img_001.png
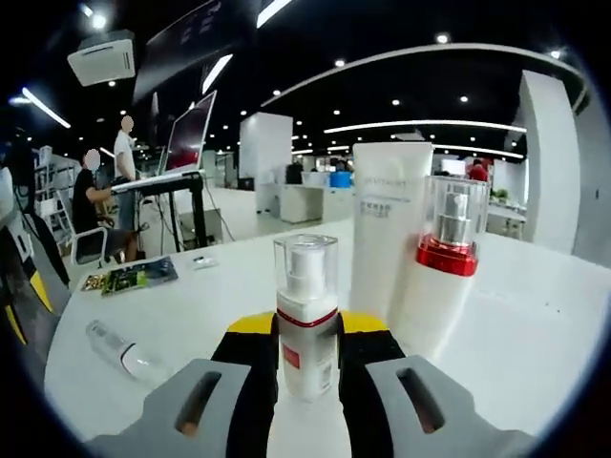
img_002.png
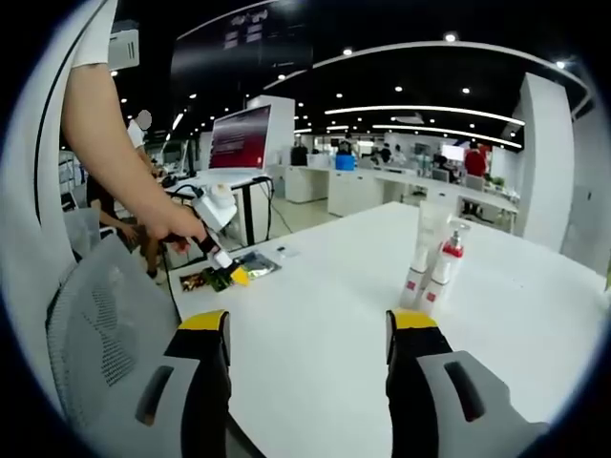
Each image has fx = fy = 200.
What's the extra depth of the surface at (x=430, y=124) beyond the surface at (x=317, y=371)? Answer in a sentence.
Behind the surface at (x=317, y=371), at a greater camera distance, sits the surface at (x=430, y=124), by 174.3 in.
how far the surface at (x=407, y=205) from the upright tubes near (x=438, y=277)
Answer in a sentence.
Going straight from the surface at (x=407, y=205) to the upright tubes near (x=438, y=277) covers 34.8 in.
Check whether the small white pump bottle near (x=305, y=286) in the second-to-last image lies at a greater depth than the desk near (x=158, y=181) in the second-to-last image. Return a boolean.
false
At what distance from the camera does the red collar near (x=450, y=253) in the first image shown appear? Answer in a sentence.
The z-distance from the camera to the red collar near (x=450, y=253) in the first image shown is 3.2 in.
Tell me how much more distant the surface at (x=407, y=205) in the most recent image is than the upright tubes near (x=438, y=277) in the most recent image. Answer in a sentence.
The distance from the camera to the surface at (x=407, y=205) in the most recent image minus the distance to the upright tubes near (x=438, y=277) in the most recent image comes out to 30.8 in.
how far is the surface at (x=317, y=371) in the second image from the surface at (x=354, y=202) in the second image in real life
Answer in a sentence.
distance from the surface at (x=354, y=202) in the second image to the surface at (x=317, y=371) in the second image is roughly 115.4 in
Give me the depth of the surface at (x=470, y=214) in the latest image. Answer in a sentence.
The camera is separated from the surface at (x=470, y=214) in the latest image by 117.3 in.
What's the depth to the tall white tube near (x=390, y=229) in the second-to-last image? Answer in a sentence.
The camera is separated from the tall white tube near (x=390, y=229) in the second-to-last image by 4.5 in.
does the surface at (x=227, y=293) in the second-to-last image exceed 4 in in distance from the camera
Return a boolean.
true
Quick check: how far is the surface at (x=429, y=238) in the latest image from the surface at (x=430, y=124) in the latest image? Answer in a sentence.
The real-world distance between the surface at (x=429, y=238) in the latest image and the surface at (x=430, y=124) in the latest image is approximately 248.8 in.
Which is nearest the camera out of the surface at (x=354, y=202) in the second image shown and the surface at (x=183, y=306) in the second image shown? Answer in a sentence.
Of the surface at (x=354, y=202) in the second image shown and the surface at (x=183, y=306) in the second image shown, the lower depth value goes to the surface at (x=183, y=306) in the second image shown.
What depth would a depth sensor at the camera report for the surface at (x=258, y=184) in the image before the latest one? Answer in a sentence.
The distance between the lens and the surface at (x=258, y=184) in the image before the latest one is 174.6 in.
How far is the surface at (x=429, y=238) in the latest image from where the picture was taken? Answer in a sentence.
The surface at (x=429, y=238) in the latest image is at a depth of 11.3 in.
